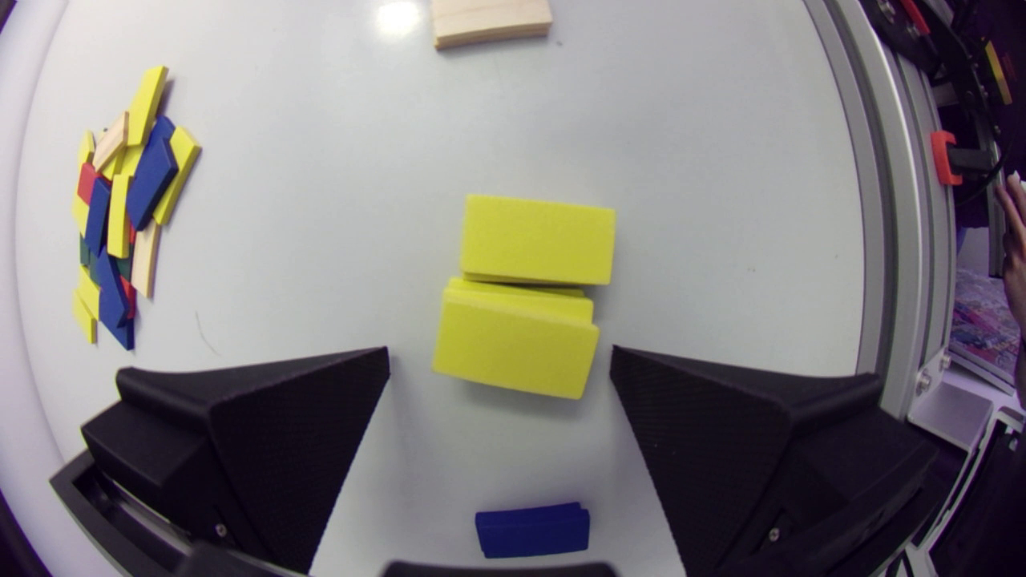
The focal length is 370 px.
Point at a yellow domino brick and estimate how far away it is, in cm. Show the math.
Pixel: (535, 241)
Opposite edges: (463, 236), (612, 250)
Apparent span = sqrt((612 - 463)^2 + (250 - 236)^2) = 150 px
Actual span ≈ 4.1 cm
Depth = focal length * actual span / apparent span = 370 * 4.1 / 150 = 10.1 cm
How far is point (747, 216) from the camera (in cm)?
11.2
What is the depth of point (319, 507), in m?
0.061
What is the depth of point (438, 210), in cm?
11.4
